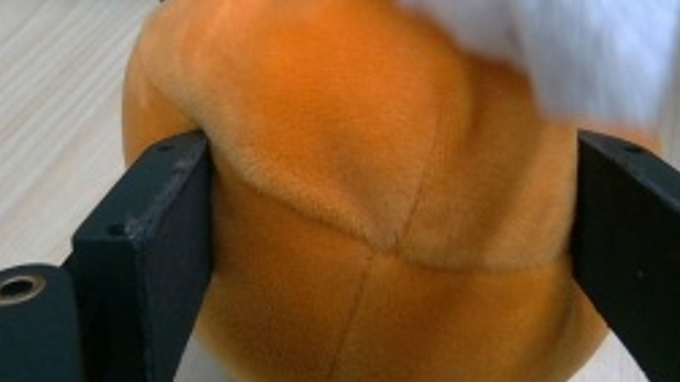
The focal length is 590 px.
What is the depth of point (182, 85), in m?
0.090
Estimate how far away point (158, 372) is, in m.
0.070
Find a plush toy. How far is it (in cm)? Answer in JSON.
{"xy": [399, 318], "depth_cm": 8.1}
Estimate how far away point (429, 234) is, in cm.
8.0
